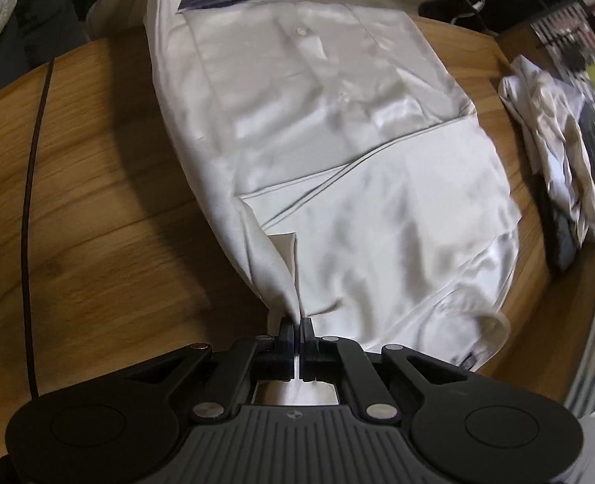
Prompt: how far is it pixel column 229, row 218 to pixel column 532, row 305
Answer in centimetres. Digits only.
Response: 47.3

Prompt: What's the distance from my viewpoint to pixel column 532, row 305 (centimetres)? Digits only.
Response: 35.6

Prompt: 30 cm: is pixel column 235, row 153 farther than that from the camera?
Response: no

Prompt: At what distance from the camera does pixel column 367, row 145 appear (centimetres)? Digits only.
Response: 25.2

